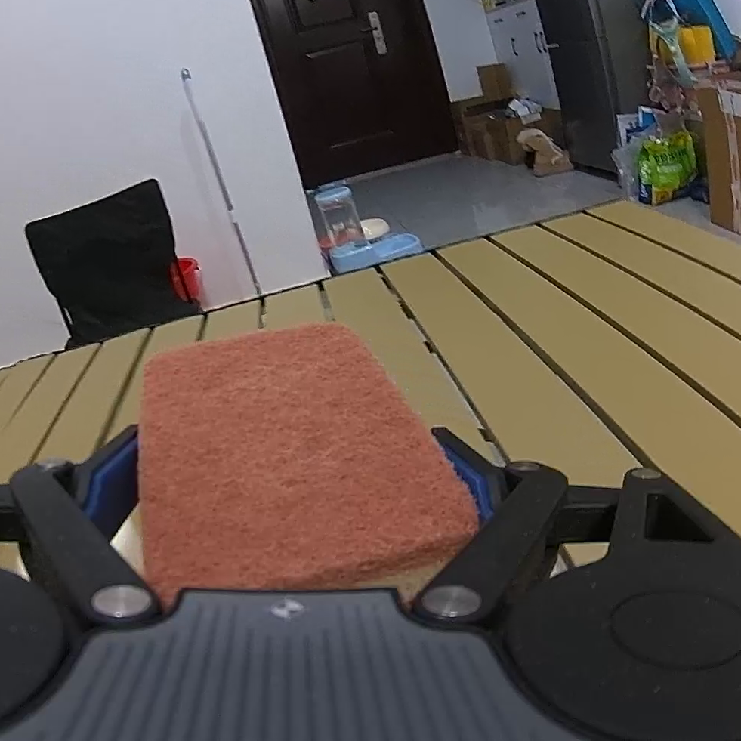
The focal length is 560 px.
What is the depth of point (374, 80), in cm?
365.8
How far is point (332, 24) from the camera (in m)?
3.527
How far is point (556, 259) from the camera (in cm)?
42.9
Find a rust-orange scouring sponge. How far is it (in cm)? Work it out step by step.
Pixel: (289, 470)
Edge pixels: (138, 466), (447, 460)
Apparent size = √((447 − 138)² + (466 − 460)²) = 309 px
Actual size ≈ 6.1 cm
Depth = focal length × actual size ÷ apparent size = 560 × 6.1 ÷ 309 = 11.1 cm
